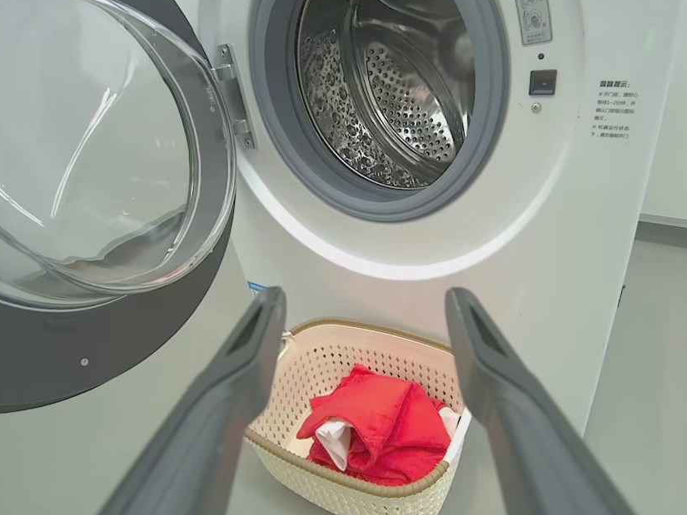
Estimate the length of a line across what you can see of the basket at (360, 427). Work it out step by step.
Real span ≈ 23.7 cm
Opposite edges: (328, 509), (398, 333)
Span in pixels = √((398 − 328)² + (509 − 333)²) = 189 px
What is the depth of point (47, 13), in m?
0.34
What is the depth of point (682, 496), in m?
0.46
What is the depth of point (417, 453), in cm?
50.1
